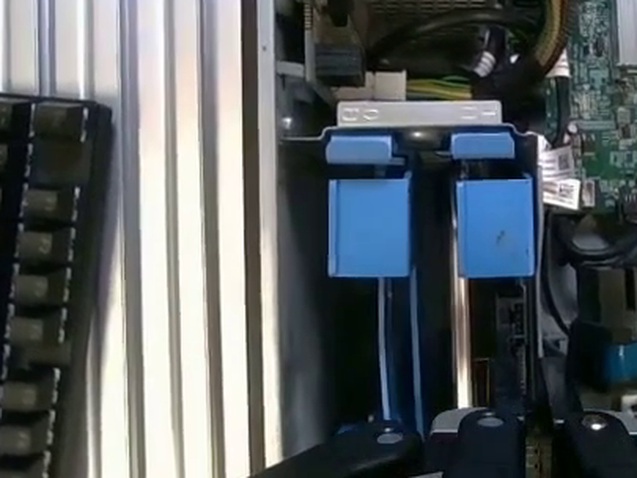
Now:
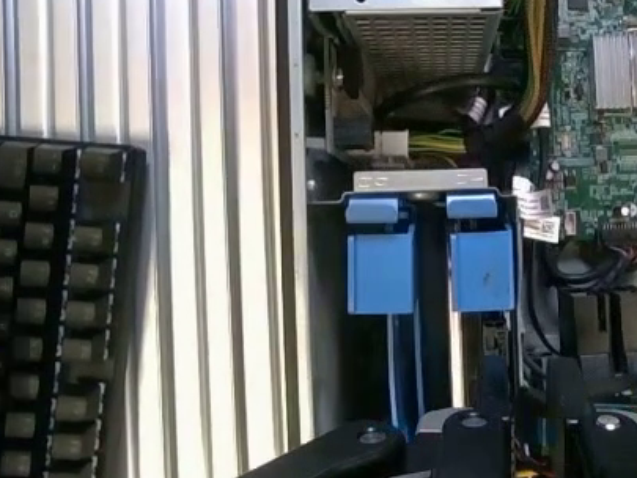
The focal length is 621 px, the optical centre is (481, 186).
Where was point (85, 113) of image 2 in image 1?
[45, 65]
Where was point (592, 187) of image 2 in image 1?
[612, 154]
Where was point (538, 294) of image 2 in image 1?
[553, 272]
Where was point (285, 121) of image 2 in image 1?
[251, 31]
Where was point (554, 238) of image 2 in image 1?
[573, 204]
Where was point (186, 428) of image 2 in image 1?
[155, 421]
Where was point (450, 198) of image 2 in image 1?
[456, 136]
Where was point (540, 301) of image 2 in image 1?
[555, 280]
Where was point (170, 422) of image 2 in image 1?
[137, 414]
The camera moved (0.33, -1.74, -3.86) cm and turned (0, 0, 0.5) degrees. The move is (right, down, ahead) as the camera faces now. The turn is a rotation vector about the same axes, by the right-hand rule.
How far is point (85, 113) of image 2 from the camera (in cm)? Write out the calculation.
In image 1: (45, 65)
Lens distortion: too large to triangulate
Depth ≈ 35.4 cm
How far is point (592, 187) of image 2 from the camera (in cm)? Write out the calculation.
In image 1: (612, 154)
Lens distortion: small
With the camera's turn undone = (612, 154) rotated by (0, 0, -0.5) degrees = (612, 153)
Disparity in y = 153 - 187 = -34 px
Pixels from centre = 153 - 186 = -33 px
Depth = (focal length · move down - pixels from centre · move ahead) / disparity = (621 · (-1.74) - (-33) · (-3.86)) / (-34) = (-1080.54 - 127.38) / (-34) = -1207.92 / (-34) = 35.5 cm
